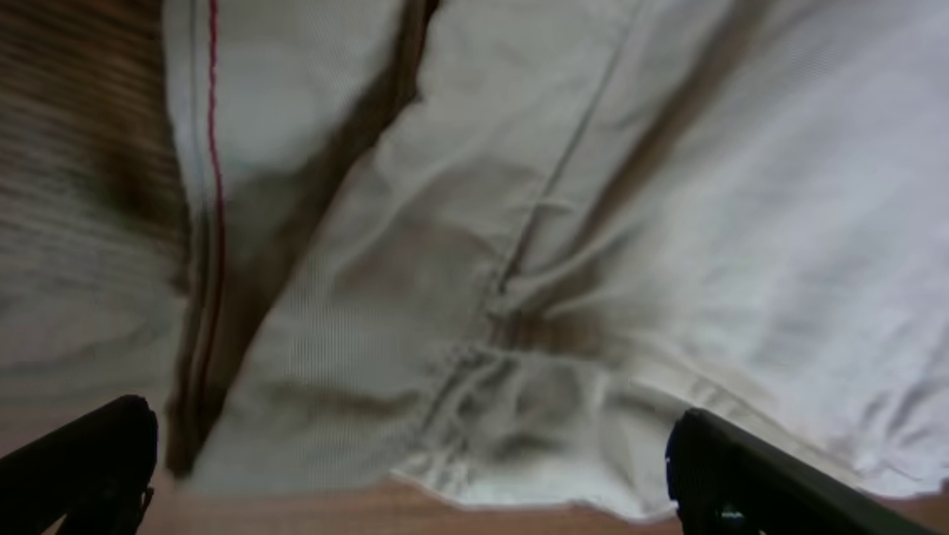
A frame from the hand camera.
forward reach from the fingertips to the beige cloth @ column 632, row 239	6.4 centimeters.
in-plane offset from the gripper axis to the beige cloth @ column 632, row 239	6.1 centimeters to the right; 0.5 centimeters up.
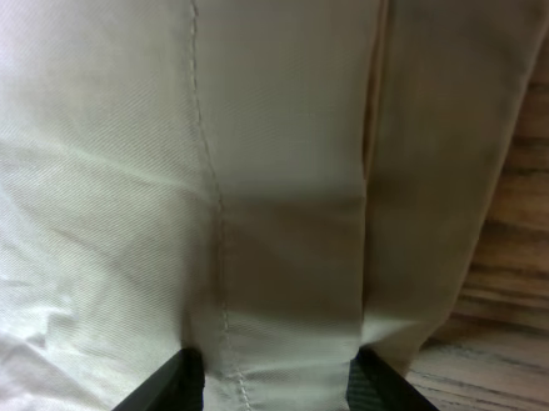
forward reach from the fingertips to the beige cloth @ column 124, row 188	0.8 centimeters.
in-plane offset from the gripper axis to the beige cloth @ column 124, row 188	3.1 centimeters to the left; 4.2 centimeters up.
